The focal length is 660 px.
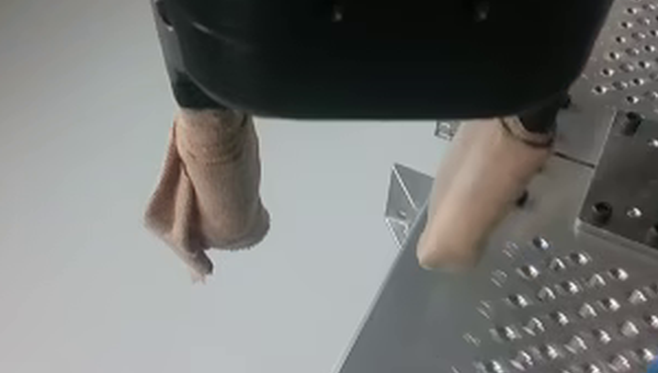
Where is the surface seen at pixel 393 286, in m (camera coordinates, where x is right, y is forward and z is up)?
(0.033, 0.338, -0.050)

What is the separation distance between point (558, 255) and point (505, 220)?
1.29 inches

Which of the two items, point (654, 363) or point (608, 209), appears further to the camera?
point (608, 209)

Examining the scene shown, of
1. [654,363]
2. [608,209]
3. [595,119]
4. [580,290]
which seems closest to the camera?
[654,363]

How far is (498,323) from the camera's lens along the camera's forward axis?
32.5 cm

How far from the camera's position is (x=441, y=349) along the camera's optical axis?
1.034 feet

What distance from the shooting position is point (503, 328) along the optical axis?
325mm

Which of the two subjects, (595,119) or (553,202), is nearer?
(553,202)

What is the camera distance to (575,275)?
1.132 feet

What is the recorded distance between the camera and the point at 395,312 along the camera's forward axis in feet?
1.07

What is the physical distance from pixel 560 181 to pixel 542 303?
8.6cm

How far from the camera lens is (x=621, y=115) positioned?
414 millimetres

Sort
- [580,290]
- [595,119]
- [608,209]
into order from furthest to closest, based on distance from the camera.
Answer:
1. [595,119]
2. [608,209]
3. [580,290]

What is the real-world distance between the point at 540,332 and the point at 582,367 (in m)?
0.02

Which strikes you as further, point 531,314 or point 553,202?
point 553,202

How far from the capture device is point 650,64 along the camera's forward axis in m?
0.46

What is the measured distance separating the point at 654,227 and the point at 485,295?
10.1 centimetres

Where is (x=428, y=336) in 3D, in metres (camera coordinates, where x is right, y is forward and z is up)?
(0.048, 0.320, -0.072)

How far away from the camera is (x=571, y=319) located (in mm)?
328

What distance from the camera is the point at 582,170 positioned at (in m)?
0.39

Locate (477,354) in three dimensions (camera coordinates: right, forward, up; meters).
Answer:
(0.069, 0.314, -0.078)

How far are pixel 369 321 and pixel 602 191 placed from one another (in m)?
0.15
